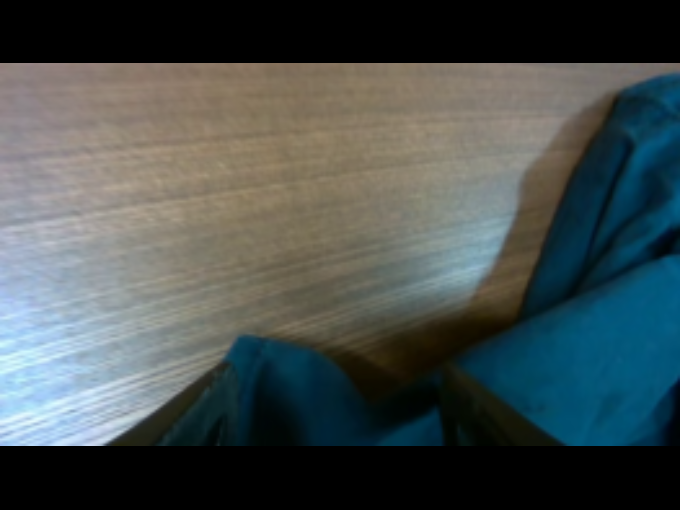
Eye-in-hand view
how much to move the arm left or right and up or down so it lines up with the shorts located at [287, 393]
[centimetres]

left 2 cm, down 4 cm

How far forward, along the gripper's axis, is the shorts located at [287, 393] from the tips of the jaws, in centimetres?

3 cm

